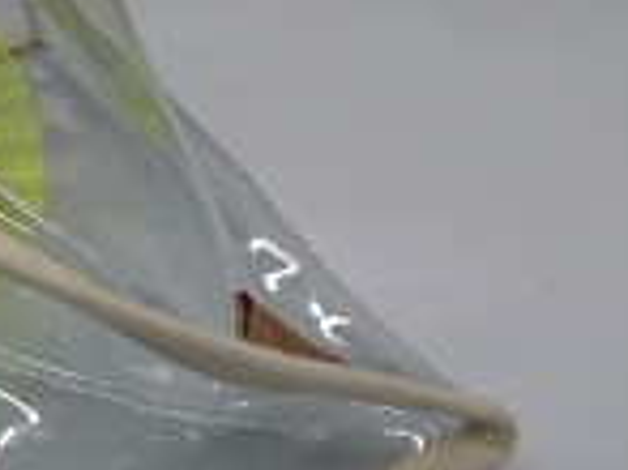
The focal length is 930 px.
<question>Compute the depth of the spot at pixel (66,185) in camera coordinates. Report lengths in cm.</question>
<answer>25.8 centimetres</answer>
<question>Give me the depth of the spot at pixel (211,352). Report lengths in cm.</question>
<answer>14.7 centimetres</answer>
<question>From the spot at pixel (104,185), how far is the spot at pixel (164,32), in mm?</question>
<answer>111 millimetres</answer>
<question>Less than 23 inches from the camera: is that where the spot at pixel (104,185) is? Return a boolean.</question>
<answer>true</answer>
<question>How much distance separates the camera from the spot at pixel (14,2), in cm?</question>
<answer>36.9 centimetres</answer>
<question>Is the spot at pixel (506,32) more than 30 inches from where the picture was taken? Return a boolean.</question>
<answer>false</answer>
